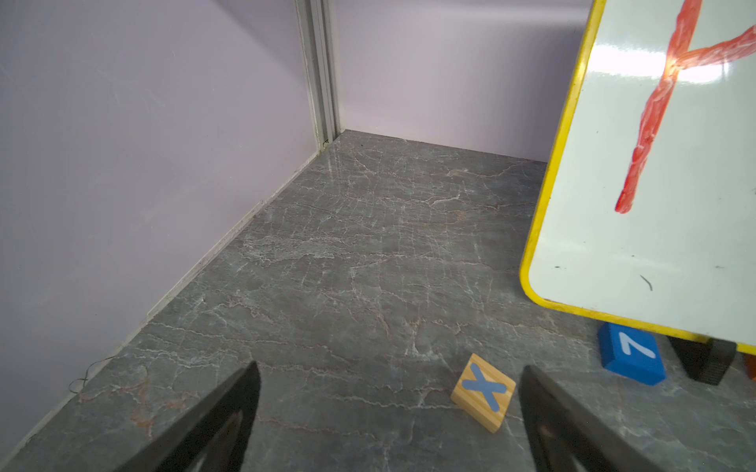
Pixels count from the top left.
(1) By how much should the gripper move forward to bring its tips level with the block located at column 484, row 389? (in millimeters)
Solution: That'd be 45 millimetres.
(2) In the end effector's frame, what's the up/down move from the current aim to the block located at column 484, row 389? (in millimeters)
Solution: Just 70 millimetres down.
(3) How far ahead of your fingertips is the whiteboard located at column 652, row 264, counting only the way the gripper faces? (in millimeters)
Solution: 88 millimetres or so.
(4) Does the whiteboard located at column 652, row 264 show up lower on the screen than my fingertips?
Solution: No.
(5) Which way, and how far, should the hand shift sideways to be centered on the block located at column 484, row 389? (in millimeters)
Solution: Roughly 66 millimetres to the right for the block located at column 484, row 389.
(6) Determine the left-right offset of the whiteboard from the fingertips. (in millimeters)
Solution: 185 millimetres to the right, roughly.
